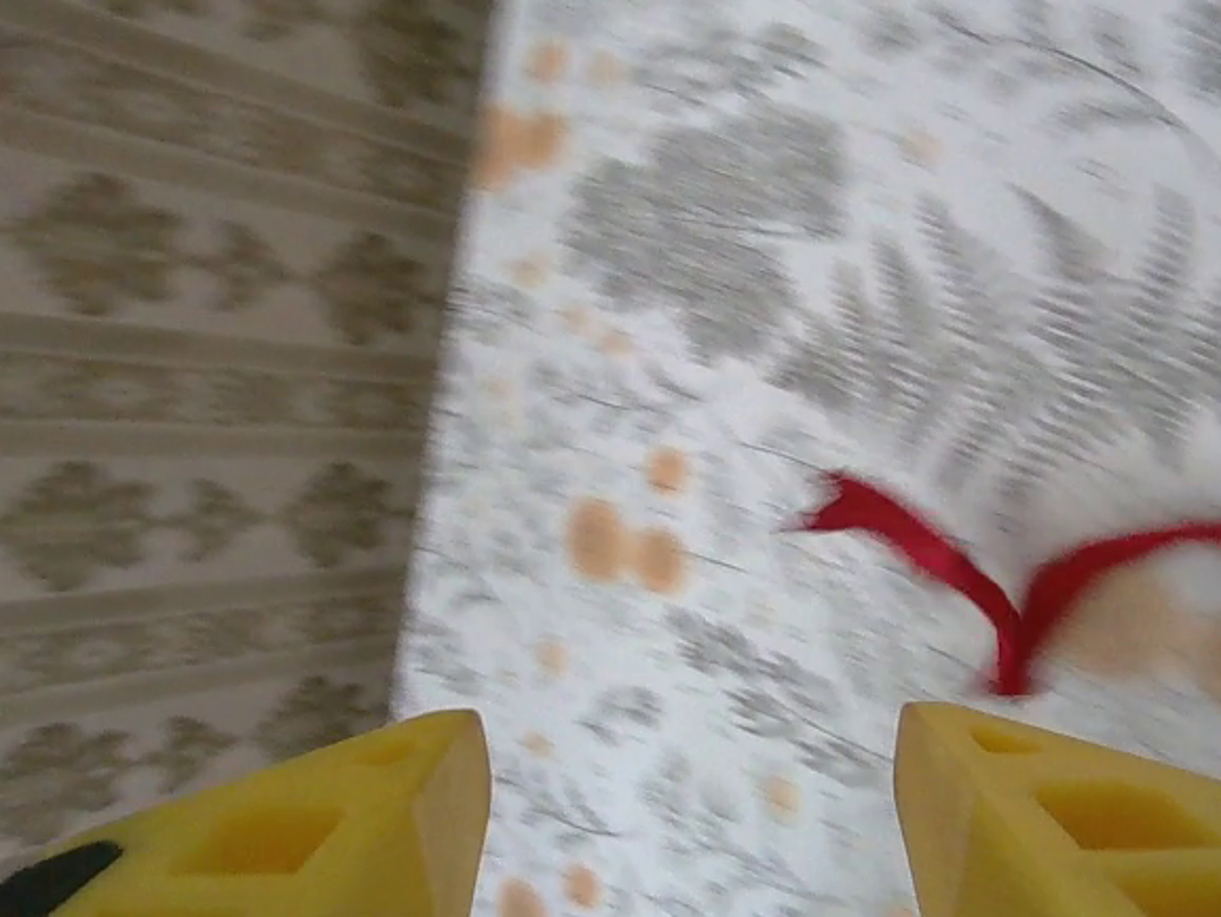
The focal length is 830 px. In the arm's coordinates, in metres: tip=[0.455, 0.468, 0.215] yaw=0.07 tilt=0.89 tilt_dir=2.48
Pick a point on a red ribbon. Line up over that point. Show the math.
Red ribbon: pixel (1059, 584)
Going straight down, the gripper lands at: (1142, 601)
Offset right in the image ~ -0.023 m
Offset up in the image ~ 0.005 m
Image right, in the arm's axes = (cos(yaw), sin(yaw)) = (cos(0.07), sin(0.07)) = (0.998, 0.070)
Image up, in the arm's axes = (-sin(yaw), cos(yaw)) = (-0.070, 0.998)
Move = offset right * image right + offset up * image up = -0.023 * (0.998, 0.070) + 0.005 * (-0.070, 0.998) = (-0.023, 0.003) m
Goal = tip + move = (0.455, 0.468) + (-0.023, 0.003) = (0.432, 0.471) m
Distance to move = sqrt((-0.023)**2 + 0.003**2) = 0.023 m
Lined up already (within 0.02 m)? 0.023 >= 0.02, so no
